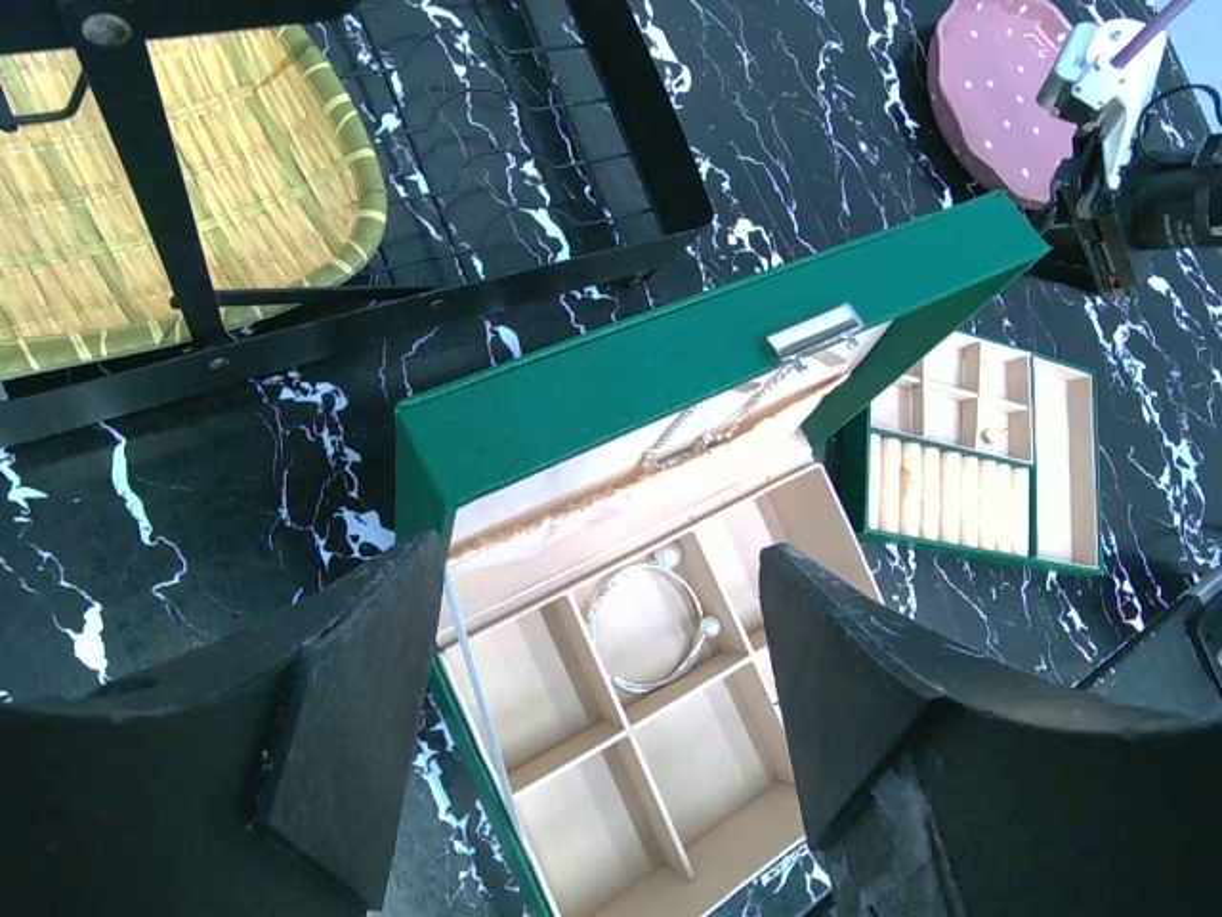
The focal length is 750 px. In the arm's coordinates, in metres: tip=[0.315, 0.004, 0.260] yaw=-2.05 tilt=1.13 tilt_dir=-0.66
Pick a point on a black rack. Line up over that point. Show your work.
Black rack: pixel (575, 205)
Where the gripper would land: (432, 605)
Error right in the picture ≈ 0.066 m
Error up in the picture ≈ 0.237 m
Picture right, in the arm's axes = (cos(yaw), sin(yaw)) = (cos(-2.05), sin(-2.05)) = (-0.461, -0.887)
Picture up, in the arm's axes = (-sin(yaw), cos(yaw)) = (0.887, -0.461)
Move = error right × picture right + error up × picture up = 0.066 × (-0.461, -0.887) + 0.237 × (0.887, -0.461) = (0.180, -0.168) m
Goal = tip + move = (0.315, 0.004) + (0.180, -0.168) = (0.495, -0.164) m
Distance to move = √(0.180² + (-0.168)²) = 0.246 m
Lined up already (within 0.02 m)? 0.246 ≥ 0.02, so no
